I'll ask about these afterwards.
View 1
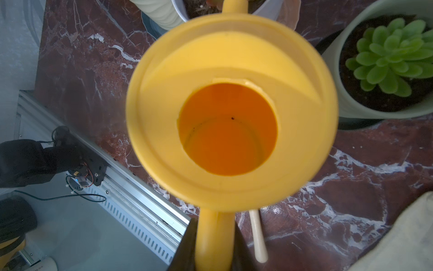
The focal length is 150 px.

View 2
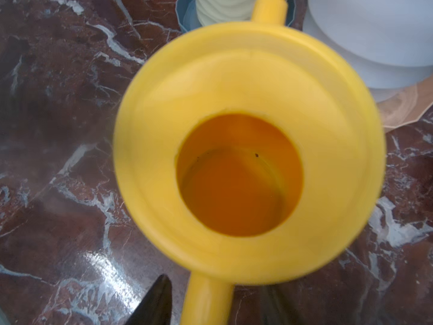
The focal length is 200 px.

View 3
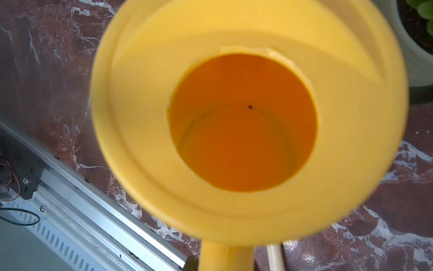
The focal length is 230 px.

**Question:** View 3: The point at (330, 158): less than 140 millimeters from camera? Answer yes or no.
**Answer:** Yes

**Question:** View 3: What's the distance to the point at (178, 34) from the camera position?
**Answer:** About 72 millimeters

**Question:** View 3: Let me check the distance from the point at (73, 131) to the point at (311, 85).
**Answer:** About 387 millimeters

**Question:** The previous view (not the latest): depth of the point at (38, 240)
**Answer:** About 174 millimeters

